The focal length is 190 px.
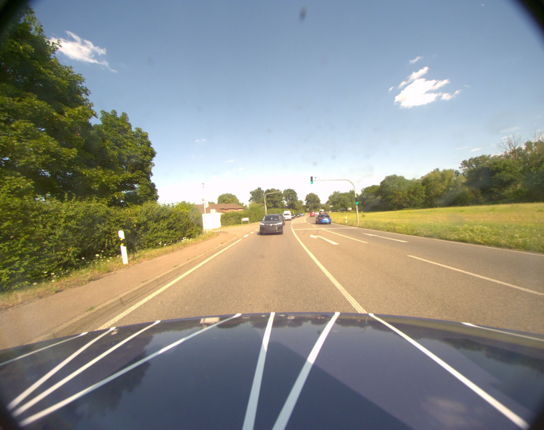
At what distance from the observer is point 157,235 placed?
29.1ft

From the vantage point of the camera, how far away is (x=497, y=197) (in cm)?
5035

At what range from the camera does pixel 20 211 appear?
4.16 meters

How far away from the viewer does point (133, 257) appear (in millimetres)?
7483

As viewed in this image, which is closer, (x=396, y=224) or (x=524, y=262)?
(x=524, y=262)

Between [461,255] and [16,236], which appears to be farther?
[461,255]

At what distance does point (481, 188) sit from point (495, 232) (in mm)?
64201

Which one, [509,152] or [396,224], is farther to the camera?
[509,152]

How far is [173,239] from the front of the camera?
9.78 meters

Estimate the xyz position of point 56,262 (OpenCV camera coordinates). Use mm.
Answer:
(-5409, 1126, 4763)

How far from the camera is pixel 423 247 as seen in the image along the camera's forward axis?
836 centimetres

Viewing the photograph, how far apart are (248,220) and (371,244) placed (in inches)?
1218

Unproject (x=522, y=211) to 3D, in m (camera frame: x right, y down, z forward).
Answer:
(19.12, -0.40, 14.62)

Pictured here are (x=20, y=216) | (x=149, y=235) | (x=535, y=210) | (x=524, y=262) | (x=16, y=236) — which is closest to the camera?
(x=16, y=236)

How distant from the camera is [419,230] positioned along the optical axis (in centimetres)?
1191

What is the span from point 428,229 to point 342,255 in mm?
8471

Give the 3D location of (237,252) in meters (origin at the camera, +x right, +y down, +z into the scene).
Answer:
(-1.67, 1.64, 8.95)

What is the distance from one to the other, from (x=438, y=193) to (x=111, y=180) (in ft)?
266

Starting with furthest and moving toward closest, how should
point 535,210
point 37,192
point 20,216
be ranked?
point 535,210 → point 37,192 → point 20,216

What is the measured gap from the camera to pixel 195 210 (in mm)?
14865

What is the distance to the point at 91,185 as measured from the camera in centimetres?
726

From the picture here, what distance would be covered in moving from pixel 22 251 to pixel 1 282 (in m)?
0.73

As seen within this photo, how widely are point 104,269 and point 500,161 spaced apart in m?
78.6
